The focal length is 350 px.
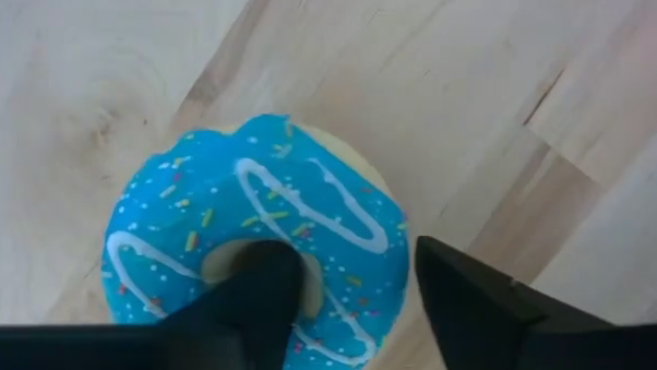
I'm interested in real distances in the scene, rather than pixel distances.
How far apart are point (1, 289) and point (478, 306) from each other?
0.143m

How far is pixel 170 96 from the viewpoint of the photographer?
107mm

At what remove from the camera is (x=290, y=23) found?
0.106 meters

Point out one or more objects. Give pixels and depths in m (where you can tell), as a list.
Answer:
- blue-iced donut (184, 227): 0.078 m
- ring (353, 263)

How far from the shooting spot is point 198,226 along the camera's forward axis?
7.8 centimetres

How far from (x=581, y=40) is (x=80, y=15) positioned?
153mm

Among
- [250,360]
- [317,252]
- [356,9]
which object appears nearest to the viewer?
[250,360]

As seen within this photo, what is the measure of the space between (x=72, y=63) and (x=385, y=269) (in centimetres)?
10.8

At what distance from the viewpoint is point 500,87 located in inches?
4.45

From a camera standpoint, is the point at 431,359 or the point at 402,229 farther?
the point at 431,359

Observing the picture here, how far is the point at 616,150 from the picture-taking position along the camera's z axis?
118 mm

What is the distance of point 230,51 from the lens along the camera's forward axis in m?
0.107

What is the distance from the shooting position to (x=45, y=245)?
0.366 feet

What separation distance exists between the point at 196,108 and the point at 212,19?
0.087 ft

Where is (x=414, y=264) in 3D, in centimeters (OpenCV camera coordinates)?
(2.7, 2.5, 11.1)

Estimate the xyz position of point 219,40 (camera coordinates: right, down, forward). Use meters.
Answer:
(-0.032, -0.043, 0.106)

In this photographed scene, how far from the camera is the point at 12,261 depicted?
11.2 cm

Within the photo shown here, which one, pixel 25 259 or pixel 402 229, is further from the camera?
pixel 25 259
